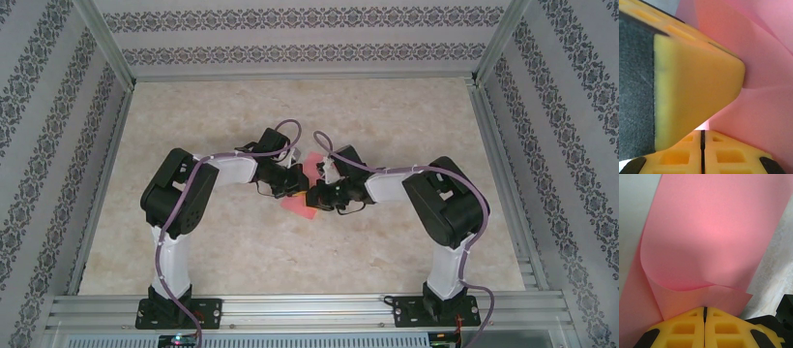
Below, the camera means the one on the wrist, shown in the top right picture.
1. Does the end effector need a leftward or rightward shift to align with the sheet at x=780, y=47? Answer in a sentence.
With respect to the fingers, the sheet at x=780, y=47 is located on the right.
